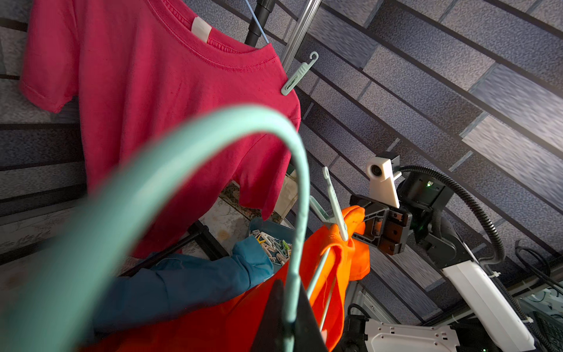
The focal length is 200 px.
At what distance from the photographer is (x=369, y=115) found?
0.694 m

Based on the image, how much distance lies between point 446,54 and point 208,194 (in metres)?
0.736

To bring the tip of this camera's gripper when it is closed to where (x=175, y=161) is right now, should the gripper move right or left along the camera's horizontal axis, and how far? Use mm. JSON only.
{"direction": "left", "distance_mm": 25}

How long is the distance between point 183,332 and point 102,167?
36.1 cm

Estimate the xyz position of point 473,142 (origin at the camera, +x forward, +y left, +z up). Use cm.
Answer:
(56.7, -54.3, 8.6)

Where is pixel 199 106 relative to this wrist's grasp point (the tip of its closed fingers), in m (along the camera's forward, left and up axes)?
(0.259, 0.153, 0.166)

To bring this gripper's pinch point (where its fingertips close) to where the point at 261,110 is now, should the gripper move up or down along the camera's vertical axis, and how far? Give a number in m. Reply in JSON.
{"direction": "up", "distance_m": 0.070}

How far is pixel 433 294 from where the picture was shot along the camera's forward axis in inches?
27.84

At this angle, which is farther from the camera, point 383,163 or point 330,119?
point 330,119

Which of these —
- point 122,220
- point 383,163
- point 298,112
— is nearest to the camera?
point 122,220

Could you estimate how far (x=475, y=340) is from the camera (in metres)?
0.398

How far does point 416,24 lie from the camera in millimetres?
579

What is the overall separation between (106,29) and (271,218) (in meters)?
0.639

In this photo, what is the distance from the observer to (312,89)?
78.2cm

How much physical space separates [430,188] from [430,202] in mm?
24

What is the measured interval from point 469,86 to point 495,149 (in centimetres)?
17.8

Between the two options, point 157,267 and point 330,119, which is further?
point 330,119

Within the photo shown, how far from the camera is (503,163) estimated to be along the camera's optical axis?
0.544 m

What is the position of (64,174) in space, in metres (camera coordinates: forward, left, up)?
(0.487, 0.544, 0.000)

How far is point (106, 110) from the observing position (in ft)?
1.208

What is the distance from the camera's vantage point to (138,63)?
1.046 feet

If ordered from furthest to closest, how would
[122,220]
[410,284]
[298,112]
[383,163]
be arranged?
1. [410,284]
2. [298,112]
3. [383,163]
4. [122,220]

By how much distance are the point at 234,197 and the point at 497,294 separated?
72.1 cm

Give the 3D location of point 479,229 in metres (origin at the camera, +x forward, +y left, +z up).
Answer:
(0.599, -0.593, -0.155)

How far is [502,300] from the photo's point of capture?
0.321 meters

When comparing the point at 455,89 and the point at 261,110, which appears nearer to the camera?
the point at 261,110

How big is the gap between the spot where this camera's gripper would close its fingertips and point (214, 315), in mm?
381
